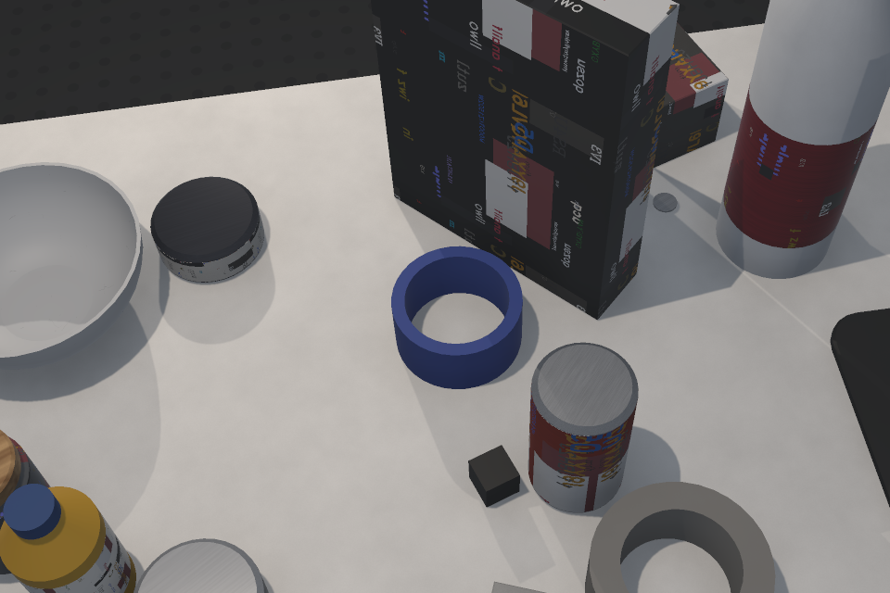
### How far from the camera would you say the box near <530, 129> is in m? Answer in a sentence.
The box near <530, 129> sits 0.788 metres from the camera.

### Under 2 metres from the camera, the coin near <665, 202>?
Yes

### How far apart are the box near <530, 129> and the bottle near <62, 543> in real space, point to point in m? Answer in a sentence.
In the real scene, the box near <530, 129> and the bottle near <62, 543> are separated by 0.391 metres, point to point.

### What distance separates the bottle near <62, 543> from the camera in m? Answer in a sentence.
From the lens, the bottle near <62, 543> is about 0.711 metres away.

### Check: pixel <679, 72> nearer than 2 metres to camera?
Yes

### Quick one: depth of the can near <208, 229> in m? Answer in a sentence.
In this image, the depth of the can near <208, 229> is roughly 0.925 metres.

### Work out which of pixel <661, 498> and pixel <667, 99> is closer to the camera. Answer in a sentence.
When pixel <661, 498> and pixel <667, 99> are compared by distance to the camera, the closer is pixel <661, 498>.

